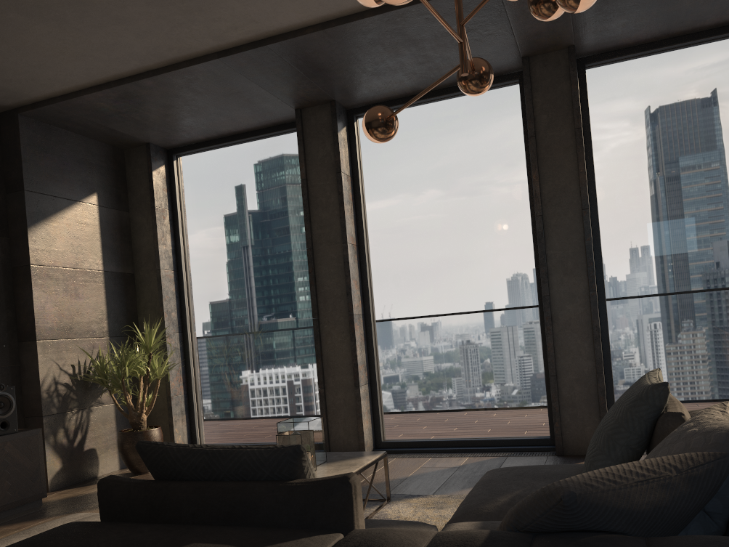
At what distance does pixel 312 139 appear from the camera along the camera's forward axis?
5.61m

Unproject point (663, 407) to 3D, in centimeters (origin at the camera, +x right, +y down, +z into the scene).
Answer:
(104, 47, 220)

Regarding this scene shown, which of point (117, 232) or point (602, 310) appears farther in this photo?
point (117, 232)

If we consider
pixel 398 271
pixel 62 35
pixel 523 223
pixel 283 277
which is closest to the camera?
pixel 62 35

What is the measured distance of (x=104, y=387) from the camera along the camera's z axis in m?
5.30

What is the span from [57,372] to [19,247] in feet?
3.41

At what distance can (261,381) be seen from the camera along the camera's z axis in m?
5.95

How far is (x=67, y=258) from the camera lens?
17.9 ft

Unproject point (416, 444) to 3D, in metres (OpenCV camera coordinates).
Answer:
(0.44, 1.45, 5.35)

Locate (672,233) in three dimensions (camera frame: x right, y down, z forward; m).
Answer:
(2.28, -0.29, 4.81)

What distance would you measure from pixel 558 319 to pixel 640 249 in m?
0.82

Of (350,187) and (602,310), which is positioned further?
(350,187)

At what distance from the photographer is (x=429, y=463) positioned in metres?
4.80

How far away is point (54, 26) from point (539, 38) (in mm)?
3193

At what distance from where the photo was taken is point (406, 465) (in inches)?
190

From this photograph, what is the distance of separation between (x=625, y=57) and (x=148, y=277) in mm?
4507

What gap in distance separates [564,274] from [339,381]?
6.61 ft

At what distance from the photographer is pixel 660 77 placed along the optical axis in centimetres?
491

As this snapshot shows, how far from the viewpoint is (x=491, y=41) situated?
469 cm

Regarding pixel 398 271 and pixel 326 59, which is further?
pixel 398 271

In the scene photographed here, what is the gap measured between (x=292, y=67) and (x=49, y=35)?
5.24ft

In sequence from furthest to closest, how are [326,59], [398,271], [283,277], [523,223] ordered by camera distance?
[283,277]
[398,271]
[523,223]
[326,59]

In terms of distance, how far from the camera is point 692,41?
4.83 meters
